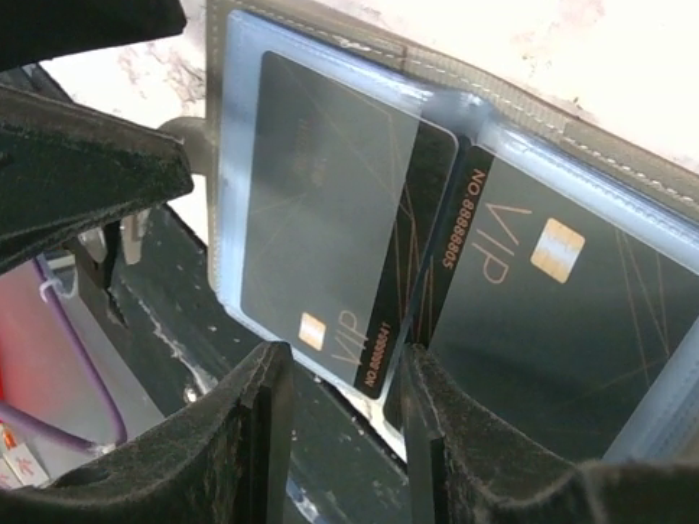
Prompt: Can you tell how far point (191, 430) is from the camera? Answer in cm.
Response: ~9.1 cm

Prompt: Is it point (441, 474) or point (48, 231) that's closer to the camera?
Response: Point (441, 474)

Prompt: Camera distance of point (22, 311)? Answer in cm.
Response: ~53.2 cm

